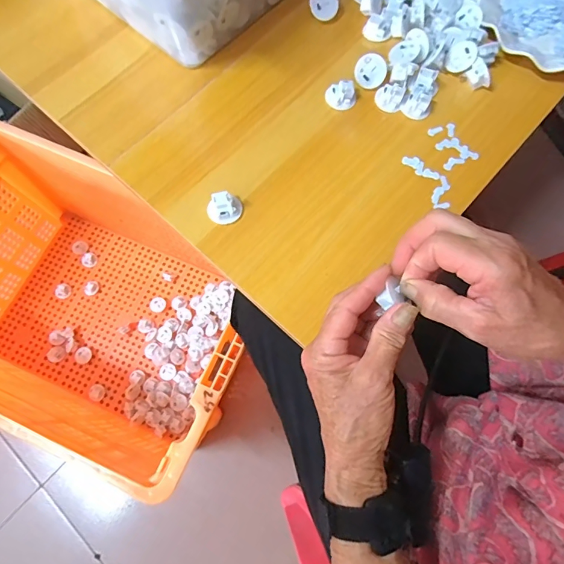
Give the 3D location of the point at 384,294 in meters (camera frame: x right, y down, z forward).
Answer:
(0.077, 0.010, 0.297)

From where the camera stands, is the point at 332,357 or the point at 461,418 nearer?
the point at 332,357

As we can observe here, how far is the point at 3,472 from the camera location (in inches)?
41.48

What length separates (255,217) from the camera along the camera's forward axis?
0.386 meters

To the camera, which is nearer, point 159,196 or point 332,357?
point 332,357

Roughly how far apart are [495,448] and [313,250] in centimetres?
22.2

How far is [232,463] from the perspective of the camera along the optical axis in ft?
2.571

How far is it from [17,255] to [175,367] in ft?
1.342

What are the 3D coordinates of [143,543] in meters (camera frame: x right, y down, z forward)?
(-0.260, 0.493, 0.750)

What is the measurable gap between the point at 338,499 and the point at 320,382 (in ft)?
0.255

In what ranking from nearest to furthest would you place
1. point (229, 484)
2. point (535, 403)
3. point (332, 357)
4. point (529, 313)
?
point (529, 313)
point (332, 357)
point (535, 403)
point (229, 484)

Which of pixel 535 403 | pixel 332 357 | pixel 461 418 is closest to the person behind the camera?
pixel 332 357

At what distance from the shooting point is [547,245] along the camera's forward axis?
1.008 m

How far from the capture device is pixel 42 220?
865 mm

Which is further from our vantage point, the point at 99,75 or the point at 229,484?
the point at 229,484

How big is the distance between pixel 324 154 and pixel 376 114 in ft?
0.263

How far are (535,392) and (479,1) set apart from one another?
0.426 metres

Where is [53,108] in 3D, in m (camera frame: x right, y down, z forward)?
(-0.251, -0.190, 0.438)

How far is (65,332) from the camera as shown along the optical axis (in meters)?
0.842

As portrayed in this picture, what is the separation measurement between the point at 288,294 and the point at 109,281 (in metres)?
0.651

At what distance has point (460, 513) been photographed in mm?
320

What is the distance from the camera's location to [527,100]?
0.443 m

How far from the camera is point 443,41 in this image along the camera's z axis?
43.3 centimetres
